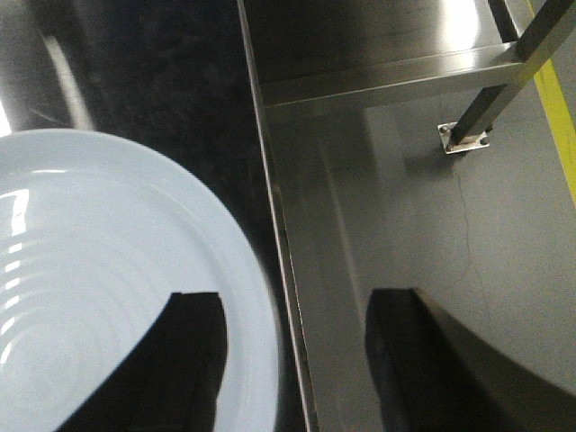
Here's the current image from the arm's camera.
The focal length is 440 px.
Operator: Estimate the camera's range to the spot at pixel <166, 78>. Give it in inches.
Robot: 8.3
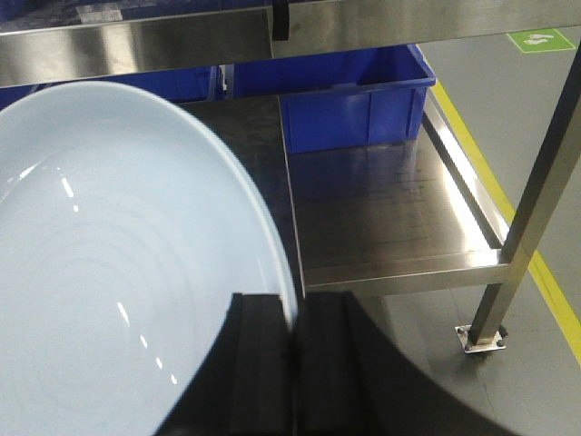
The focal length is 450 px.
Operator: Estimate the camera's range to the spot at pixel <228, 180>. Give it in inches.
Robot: 5.6
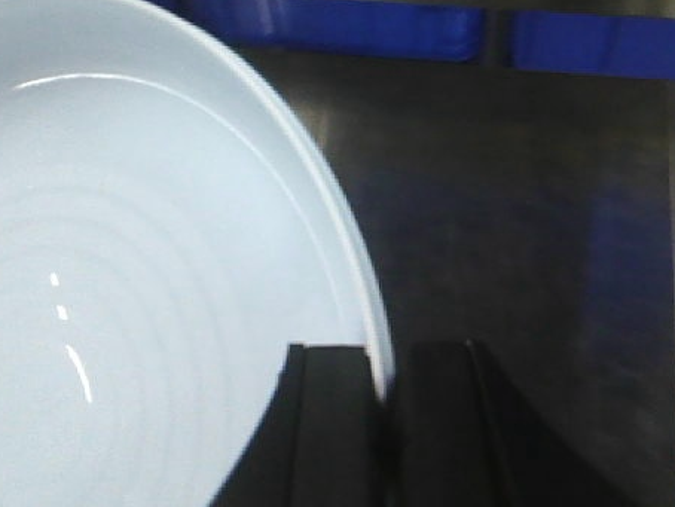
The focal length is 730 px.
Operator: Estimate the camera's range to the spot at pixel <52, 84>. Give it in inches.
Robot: 6.7
